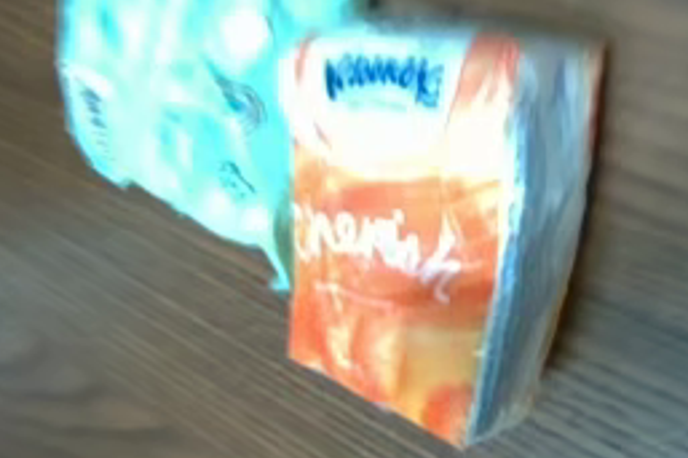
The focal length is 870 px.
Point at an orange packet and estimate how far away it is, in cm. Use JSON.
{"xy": [437, 108], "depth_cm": 14.8}
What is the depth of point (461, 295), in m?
0.156
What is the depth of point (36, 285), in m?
0.289
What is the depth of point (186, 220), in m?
0.238
